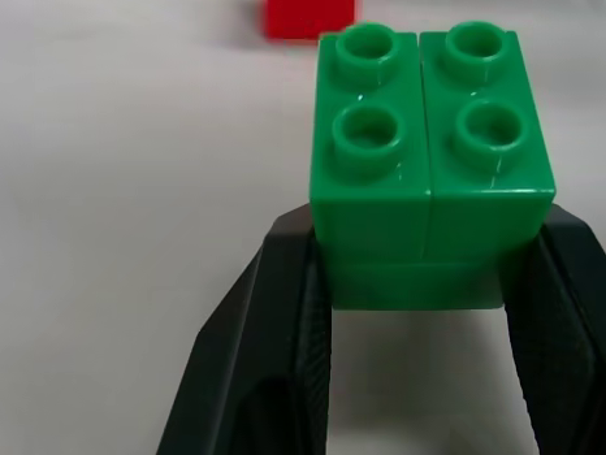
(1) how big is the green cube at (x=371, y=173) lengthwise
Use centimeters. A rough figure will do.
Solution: 4 cm
